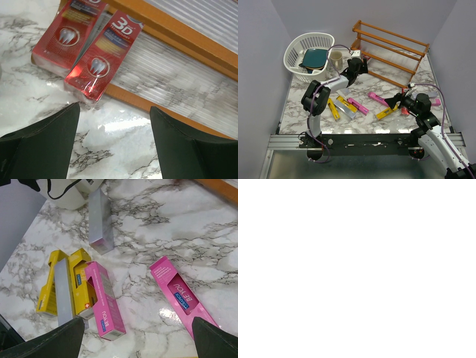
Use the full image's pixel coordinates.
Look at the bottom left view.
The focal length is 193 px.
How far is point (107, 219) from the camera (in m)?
0.453
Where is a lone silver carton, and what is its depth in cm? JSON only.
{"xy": [100, 221], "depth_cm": 42.2}
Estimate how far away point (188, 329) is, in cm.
26.2
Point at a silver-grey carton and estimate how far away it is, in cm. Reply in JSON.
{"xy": [65, 293], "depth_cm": 38.8}
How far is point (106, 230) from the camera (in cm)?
43.0
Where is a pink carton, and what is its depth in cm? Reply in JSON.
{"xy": [182, 295], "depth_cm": 29.0}
